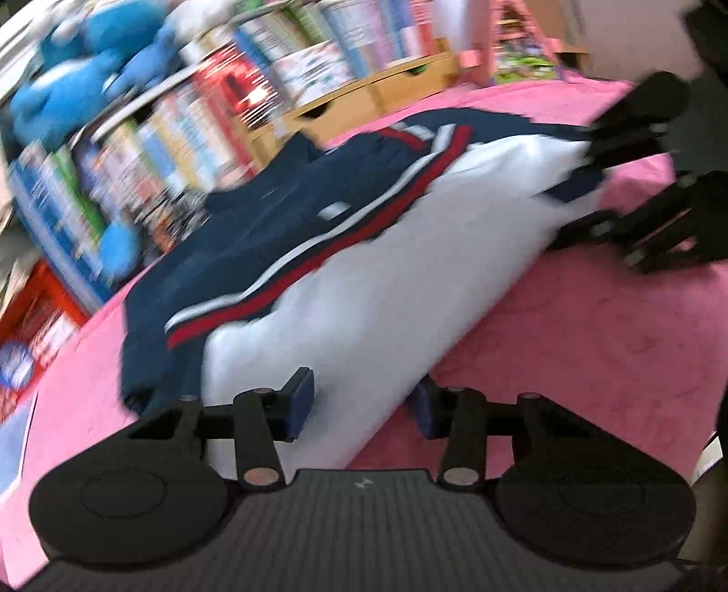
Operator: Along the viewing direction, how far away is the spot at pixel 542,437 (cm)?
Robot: The camera sees the spot at pixel 542,437 at a depth of 6.9 cm.
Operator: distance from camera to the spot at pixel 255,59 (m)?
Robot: The spot at pixel 255,59 appears at a camera distance of 0.463 m.
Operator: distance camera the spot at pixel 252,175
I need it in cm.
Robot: The range from the camera to the spot at pixel 252,175 is 49.2 cm.
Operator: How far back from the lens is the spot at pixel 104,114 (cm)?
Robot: Along the camera's viewing axis, the spot at pixel 104,114 is 34.1 cm out.
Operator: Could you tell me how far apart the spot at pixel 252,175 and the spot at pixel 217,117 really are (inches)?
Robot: In the real scene, the spot at pixel 252,175 and the spot at pixel 217,117 are separated by 4.5 in, point to point.
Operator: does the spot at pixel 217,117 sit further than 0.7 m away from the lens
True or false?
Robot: False.
